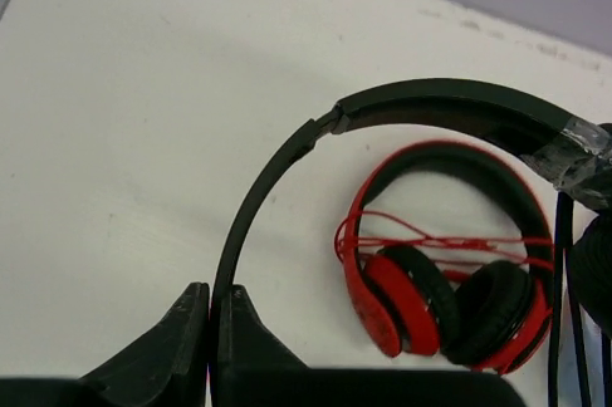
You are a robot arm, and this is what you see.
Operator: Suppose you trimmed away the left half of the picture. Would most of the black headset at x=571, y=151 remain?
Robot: yes
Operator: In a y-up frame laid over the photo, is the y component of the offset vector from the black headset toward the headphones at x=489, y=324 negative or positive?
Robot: negative
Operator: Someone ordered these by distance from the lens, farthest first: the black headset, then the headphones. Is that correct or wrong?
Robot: wrong
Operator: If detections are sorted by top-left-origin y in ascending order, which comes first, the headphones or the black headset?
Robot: the black headset
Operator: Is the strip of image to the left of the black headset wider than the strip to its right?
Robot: yes
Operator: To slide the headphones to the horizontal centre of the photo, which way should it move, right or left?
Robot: left
